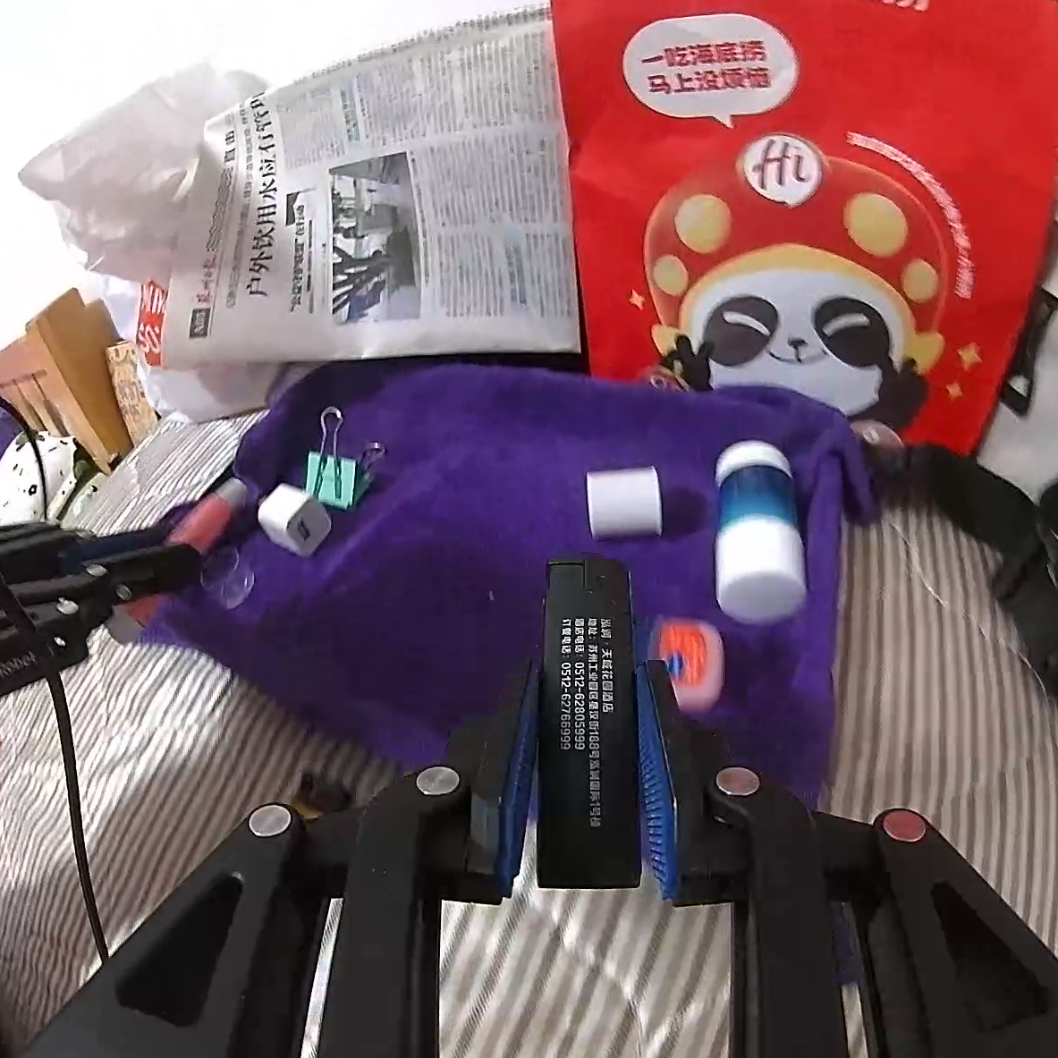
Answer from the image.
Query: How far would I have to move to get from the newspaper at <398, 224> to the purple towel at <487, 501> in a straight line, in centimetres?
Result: 17.3 cm
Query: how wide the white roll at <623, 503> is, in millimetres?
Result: 33 mm
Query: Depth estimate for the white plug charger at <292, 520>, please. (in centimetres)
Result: 25.2 cm
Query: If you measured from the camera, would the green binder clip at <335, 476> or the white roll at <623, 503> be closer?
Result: the white roll
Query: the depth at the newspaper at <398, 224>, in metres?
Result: 0.268 m
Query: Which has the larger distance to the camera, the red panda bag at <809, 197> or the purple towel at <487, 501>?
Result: the purple towel
